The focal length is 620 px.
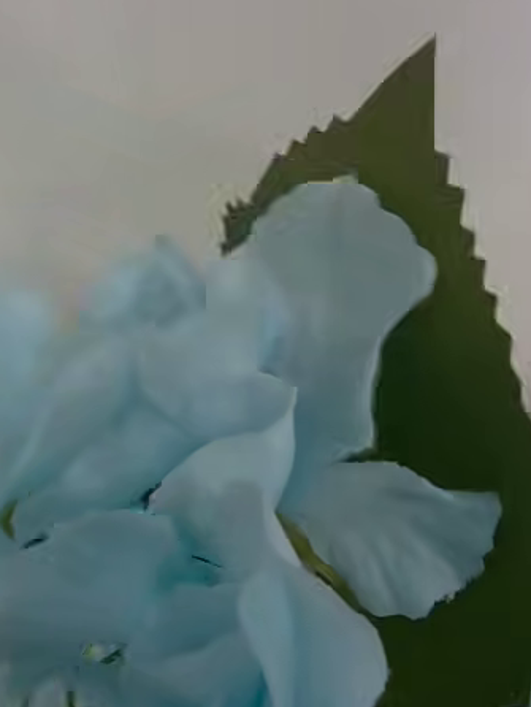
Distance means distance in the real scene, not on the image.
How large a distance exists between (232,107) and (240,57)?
0.012 metres

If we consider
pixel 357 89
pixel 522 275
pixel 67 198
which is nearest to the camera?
pixel 67 198

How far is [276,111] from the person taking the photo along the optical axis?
175 mm

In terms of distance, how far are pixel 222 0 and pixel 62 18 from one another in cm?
4.1

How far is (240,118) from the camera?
17.1cm

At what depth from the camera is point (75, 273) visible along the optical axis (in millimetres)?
160

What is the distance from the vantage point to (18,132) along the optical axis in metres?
0.145

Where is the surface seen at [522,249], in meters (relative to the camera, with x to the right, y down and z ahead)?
(0.094, -0.038, 0.237)

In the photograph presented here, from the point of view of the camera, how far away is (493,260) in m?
0.231

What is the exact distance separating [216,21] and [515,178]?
121 mm

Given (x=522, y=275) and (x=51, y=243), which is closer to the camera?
(x=51, y=243)

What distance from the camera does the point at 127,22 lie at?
15.1cm

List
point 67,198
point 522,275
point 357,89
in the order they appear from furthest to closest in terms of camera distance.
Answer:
point 522,275 > point 357,89 > point 67,198

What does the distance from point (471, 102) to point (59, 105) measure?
13.1cm

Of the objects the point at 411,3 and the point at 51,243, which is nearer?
the point at 51,243

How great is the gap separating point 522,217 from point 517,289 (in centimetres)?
2.6

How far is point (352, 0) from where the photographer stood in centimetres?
17.8

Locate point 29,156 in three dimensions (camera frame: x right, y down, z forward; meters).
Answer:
(-0.056, -0.047, 0.148)

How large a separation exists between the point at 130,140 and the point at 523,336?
0.171 m

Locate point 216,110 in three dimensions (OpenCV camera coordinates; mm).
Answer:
(-13, -64, 167)

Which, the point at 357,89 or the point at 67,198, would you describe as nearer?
the point at 67,198

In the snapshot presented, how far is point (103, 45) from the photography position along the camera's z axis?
14.9cm

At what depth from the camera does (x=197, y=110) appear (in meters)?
0.165
